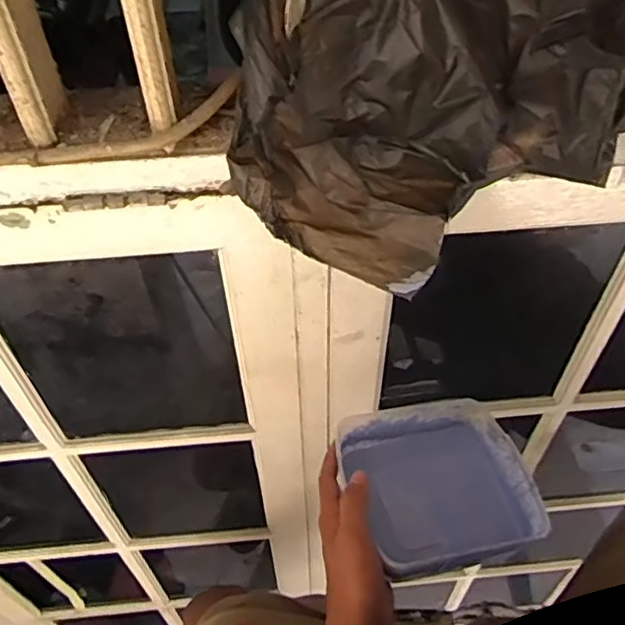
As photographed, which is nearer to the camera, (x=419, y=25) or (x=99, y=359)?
(x=419, y=25)

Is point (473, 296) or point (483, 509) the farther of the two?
point (473, 296)

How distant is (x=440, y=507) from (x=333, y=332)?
0.208 metres

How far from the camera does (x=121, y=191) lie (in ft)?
1.532

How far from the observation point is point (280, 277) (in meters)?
0.553

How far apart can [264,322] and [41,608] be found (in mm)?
1020

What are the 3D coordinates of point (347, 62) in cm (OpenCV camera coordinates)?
(2.4, -17.1, 40.5)

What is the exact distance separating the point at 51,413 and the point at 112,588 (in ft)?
4.266

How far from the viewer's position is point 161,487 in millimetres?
1714

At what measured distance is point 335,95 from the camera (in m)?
0.418

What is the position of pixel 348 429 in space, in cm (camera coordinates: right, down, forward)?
(3.6, 11.5, 58.8)

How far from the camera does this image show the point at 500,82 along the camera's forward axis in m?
0.407

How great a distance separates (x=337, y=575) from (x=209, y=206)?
320 millimetres

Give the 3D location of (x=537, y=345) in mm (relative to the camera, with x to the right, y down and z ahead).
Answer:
(392, 58, 1035)

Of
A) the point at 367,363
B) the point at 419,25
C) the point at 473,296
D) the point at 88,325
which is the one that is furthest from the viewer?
the point at 473,296

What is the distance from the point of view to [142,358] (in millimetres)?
651

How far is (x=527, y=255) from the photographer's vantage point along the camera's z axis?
1.012 meters

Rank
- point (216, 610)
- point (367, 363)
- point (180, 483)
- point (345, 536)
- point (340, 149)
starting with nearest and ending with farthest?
point (340, 149)
point (345, 536)
point (367, 363)
point (216, 610)
point (180, 483)

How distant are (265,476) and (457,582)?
0.703 meters

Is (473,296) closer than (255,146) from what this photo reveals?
No

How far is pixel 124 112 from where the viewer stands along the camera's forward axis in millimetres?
469

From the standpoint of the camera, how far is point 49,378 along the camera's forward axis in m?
0.655

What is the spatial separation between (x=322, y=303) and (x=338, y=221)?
14.2cm
